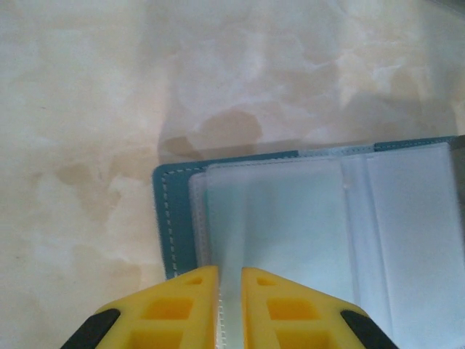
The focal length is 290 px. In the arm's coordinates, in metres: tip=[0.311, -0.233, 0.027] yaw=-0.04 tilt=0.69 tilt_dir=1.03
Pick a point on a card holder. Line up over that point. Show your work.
Card holder: pixel (179, 217)
Going straight down, the gripper lands at: (227, 279)
Error right in the picture ≈ -0.016 m
Error up in the picture ≈ 0.020 m
Picture right, in the arm's axes = (cos(yaw), sin(yaw)) = (cos(-0.04), sin(-0.04)) = (0.999, -0.040)
Picture up, in the arm's axes = (-sin(yaw), cos(yaw)) = (0.040, 0.999)
Move = error right × picture right + error up × picture up = -0.016 × (0.999, -0.040) + 0.020 × (0.040, 0.999) = (-0.015, 0.021) m
Target = tip + move = (0.311, -0.233) + (-0.015, 0.021) = (0.296, -0.212) m
Distance to move = √((-0.015)² + 0.021²) = 0.026 m
Lined up before the move (within 0.02 m)? 0.026 ≥ 0.02, so no
